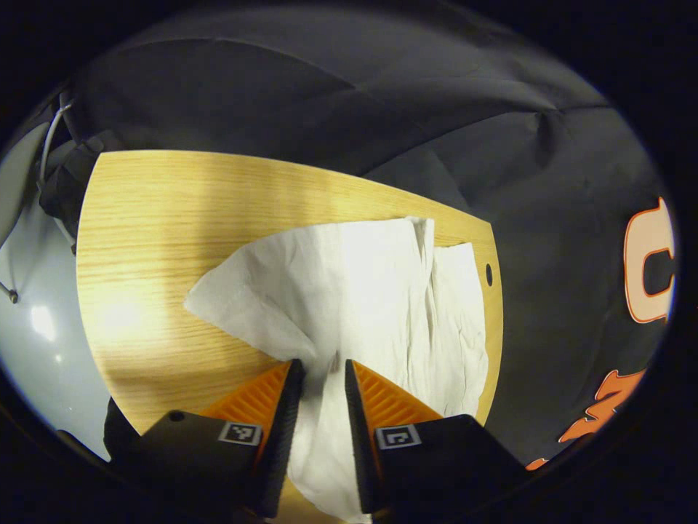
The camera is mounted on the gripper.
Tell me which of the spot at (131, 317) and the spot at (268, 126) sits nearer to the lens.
spot at (131, 317)

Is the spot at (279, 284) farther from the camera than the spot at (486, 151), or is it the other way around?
spot at (486, 151)

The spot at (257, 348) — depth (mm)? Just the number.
130

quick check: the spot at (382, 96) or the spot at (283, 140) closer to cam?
spot at (382, 96)

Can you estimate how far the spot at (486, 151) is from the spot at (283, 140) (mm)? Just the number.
529

